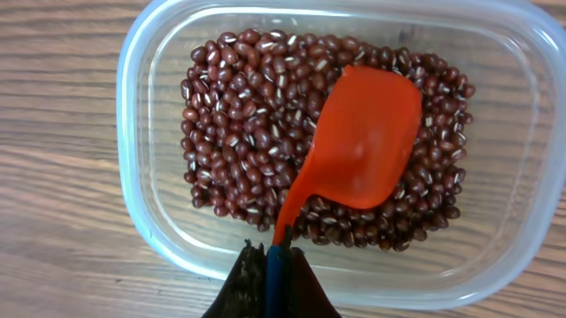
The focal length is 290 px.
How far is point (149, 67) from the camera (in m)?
0.173
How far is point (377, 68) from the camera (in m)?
0.125
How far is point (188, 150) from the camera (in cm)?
13.6
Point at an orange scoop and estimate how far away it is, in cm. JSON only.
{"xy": [355, 164], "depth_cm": 11.2}
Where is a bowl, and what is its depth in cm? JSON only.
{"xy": [498, 38], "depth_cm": 15.2}
